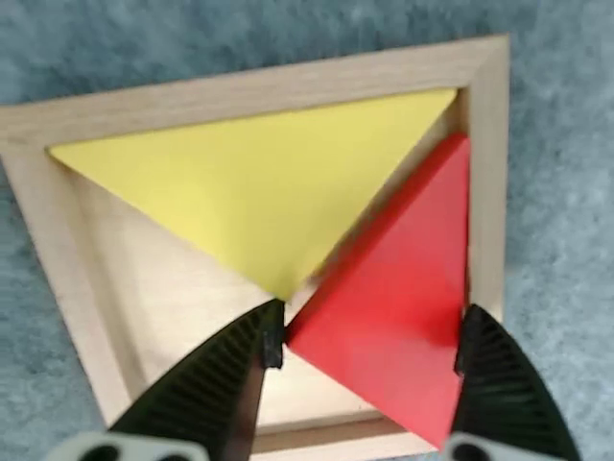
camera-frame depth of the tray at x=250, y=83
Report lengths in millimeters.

around 99 millimeters

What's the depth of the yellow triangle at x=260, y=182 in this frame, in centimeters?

around 10.7 centimeters

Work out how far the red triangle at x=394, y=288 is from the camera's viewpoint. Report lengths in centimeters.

around 11.4 centimeters

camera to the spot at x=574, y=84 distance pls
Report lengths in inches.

around 4.4 inches

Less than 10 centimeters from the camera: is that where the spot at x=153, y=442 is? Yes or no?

yes

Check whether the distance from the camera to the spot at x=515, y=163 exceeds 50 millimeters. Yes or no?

yes

